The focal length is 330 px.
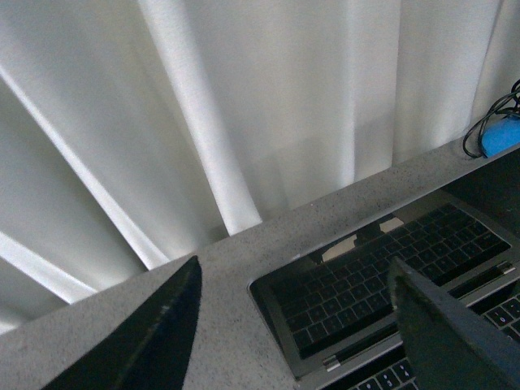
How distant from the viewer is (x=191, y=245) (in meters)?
0.482

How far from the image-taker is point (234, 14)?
1.035ft

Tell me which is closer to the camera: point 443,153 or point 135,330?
point 135,330

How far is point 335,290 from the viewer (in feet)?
1.253

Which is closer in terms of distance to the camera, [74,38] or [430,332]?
[430,332]

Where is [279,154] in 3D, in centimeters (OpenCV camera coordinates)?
(2.9, -6.5, 46.3)

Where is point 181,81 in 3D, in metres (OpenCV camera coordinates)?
(-0.074, -0.112, 0.305)

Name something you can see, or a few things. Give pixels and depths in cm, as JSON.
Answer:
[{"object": "open laptop", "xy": [366, 301], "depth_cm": 36.6}]

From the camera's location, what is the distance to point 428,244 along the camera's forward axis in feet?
1.309

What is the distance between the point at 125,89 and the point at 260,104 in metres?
0.154

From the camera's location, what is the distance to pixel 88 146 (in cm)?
31.4

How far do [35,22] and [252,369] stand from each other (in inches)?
14.60

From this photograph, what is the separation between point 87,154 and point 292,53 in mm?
247

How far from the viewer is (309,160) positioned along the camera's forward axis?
48.7 centimetres

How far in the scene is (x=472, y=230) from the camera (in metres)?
0.399

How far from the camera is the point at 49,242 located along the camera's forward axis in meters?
0.377

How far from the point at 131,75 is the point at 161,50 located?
0.074 m

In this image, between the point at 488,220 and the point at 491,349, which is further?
the point at 488,220
